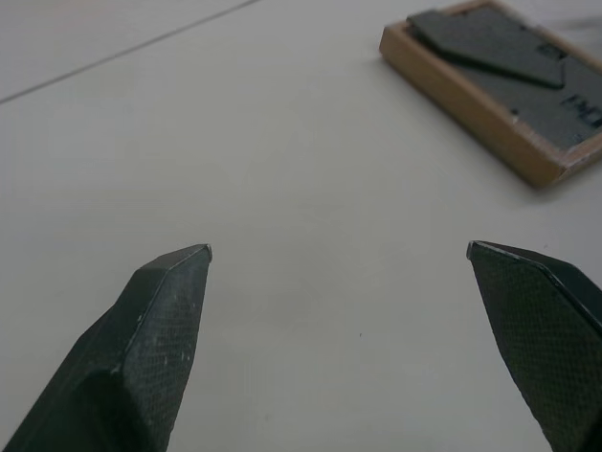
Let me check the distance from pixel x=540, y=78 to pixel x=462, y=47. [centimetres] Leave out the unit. 5.1
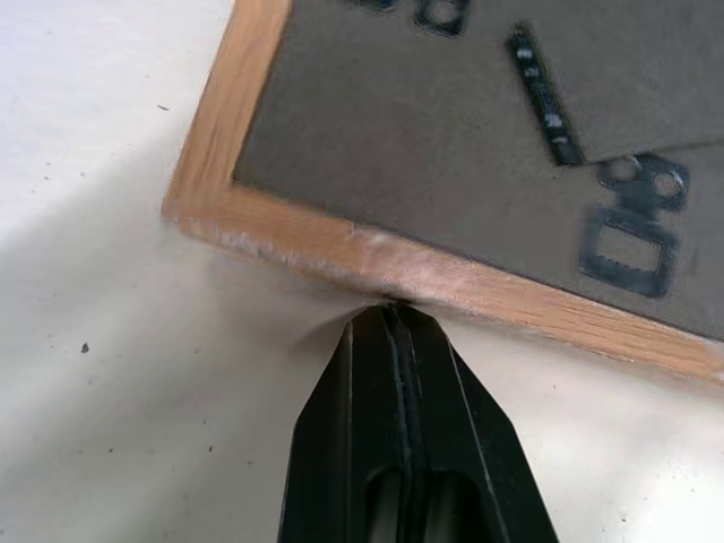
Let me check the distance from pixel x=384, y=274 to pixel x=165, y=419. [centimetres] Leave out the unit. 5.5
